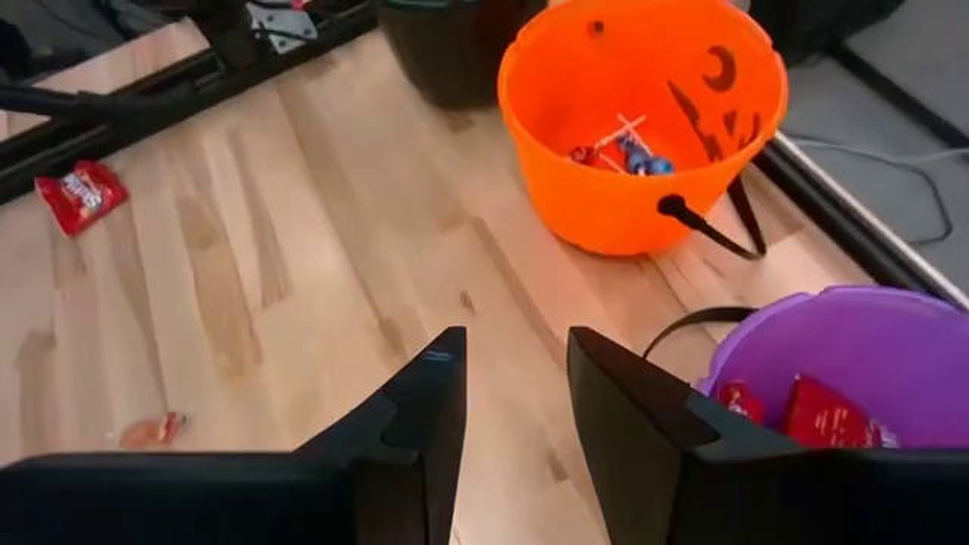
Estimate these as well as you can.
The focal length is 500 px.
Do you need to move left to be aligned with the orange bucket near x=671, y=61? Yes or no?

no

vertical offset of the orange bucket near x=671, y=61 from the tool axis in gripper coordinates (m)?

up: 0.073 m

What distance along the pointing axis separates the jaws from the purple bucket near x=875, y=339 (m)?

approx. 0.132 m

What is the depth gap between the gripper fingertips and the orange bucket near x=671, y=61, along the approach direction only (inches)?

approx. 12.7 in

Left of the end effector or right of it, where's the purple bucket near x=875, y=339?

right

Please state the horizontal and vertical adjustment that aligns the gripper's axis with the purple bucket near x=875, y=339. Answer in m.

right: 0.197 m, down: 0.070 m

